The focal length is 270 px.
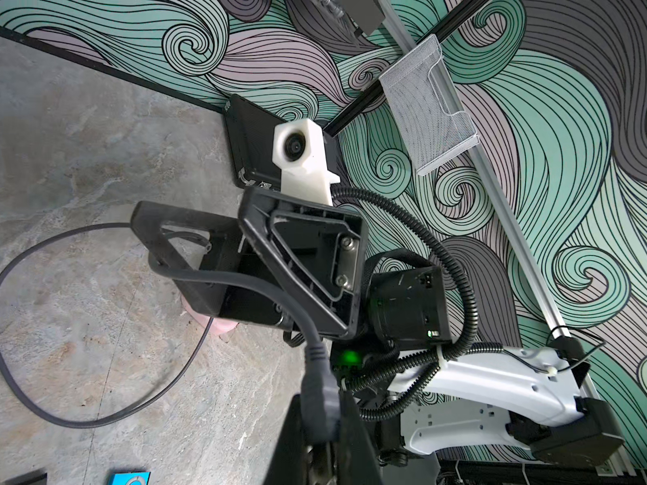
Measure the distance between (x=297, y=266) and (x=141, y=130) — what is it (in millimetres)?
522

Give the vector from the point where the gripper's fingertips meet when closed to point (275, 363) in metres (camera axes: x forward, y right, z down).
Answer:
(0.411, -0.090, 0.161)

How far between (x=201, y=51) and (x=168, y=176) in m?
0.26

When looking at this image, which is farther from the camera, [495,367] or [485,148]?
[485,148]

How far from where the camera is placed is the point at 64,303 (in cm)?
32.8

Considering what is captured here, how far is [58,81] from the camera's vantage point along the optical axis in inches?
16.71

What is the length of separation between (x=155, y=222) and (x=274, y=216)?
0.07 metres

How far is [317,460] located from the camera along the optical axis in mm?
74

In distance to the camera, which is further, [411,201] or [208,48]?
[411,201]

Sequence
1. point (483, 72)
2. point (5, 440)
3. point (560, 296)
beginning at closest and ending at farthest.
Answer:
1. point (5, 440)
2. point (560, 296)
3. point (483, 72)

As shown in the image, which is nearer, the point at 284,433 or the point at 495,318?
the point at 284,433

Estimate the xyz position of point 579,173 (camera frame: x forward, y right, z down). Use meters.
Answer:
(0.585, 0.544, -0.138)

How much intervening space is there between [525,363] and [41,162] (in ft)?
2.10

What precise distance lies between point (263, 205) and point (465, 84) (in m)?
0.79

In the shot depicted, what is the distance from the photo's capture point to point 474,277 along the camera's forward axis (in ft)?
2.35

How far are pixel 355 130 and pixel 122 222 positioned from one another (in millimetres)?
706

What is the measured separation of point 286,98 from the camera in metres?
0.76

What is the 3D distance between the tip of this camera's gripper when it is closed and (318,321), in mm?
46

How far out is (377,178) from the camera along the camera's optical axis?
33.74 inches

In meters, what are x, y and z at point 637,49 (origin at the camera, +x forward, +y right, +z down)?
(0.527, 0.595, -0.344)

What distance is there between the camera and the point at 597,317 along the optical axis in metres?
0.58

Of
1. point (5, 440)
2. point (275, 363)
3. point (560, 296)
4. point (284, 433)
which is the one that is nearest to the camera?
point (284, 433)

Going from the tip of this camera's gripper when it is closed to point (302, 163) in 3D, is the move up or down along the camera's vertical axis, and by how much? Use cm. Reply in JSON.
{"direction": "up", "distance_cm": 10.6}

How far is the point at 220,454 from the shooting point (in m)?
0.39

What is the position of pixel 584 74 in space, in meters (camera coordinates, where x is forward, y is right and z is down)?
(0.573, 0.539, -0.327)

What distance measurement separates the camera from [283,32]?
0.59 m

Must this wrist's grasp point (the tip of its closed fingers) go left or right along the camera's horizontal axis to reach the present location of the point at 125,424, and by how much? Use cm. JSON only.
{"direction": "left", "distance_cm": 24.0}
